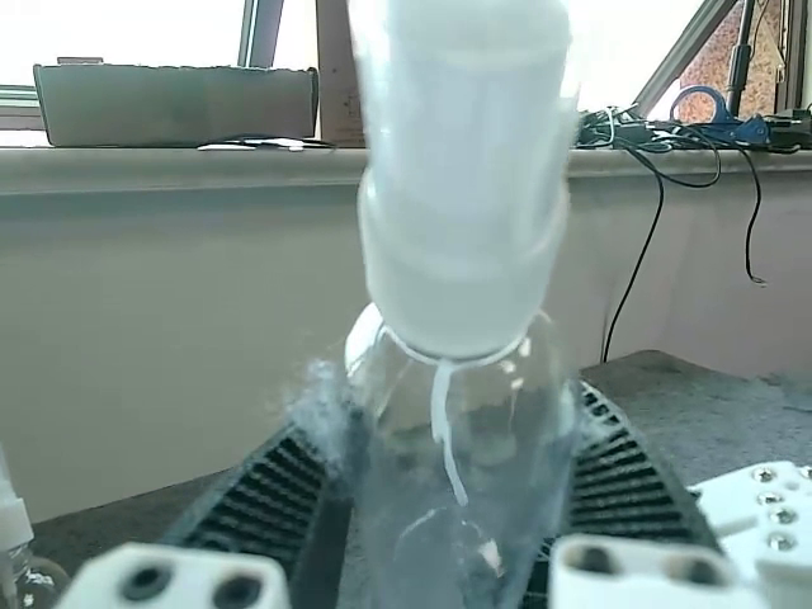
Q1. How long is the long grey trough from one end to the other? Roughly is fine. Say it as you would aloud.
A1. eight inches

Q2. How far are the sill at [192, 164] and the long grey trough at [171, 104] from each other? Roughly is fine. Say it as you would aloud.
A2. two inches

Q3. Planning a pinch grasp on the long grey trough: how wide is it? Roughly is fine. Say it as you would aloud.
A3. two inches

Q4. How far is the long grey trough from where the picture was taken? Roughly is fine. Say it as you would aloud.
A4. seventeen inches

